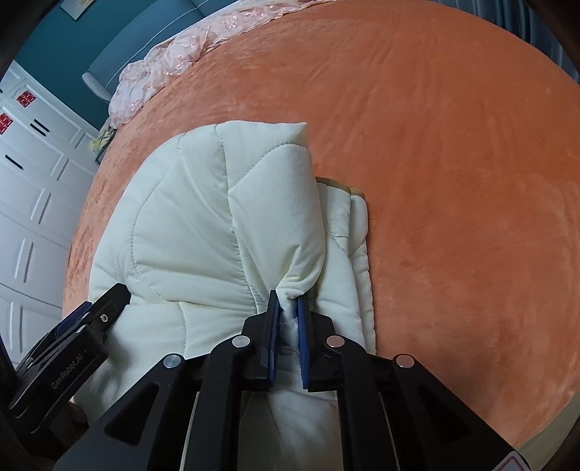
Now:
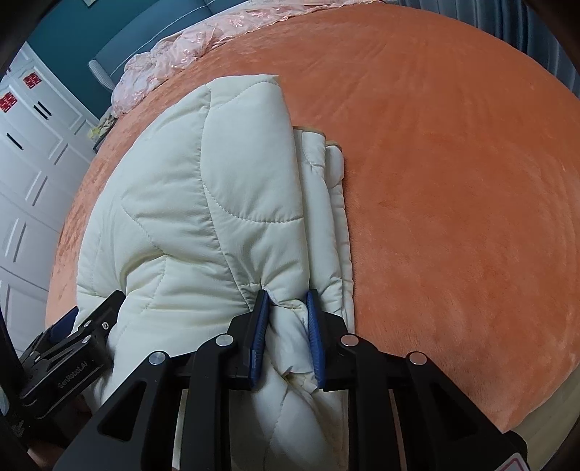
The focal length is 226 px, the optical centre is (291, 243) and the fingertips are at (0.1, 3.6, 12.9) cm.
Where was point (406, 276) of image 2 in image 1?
[423, 345]
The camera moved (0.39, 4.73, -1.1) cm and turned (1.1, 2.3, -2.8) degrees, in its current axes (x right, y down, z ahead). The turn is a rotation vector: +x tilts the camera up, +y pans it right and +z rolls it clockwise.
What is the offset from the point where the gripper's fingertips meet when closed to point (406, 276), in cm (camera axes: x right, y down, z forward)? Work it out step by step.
Same point in image 1: (423, 345)
Lens distortion: too large to triangulate
Depth by eye ≈ 12.1 cm
Right of the camera ≈ 6.8 cm
Down from the camera ≈ 2.0 cm
From the fingertips = (right, down, depth) − fingertips = (6.8, 2.0, 12.1) − (0.1, 3.6, 12.9) = (6.7, -1.6, -0.8) cm
Between the fingers? no
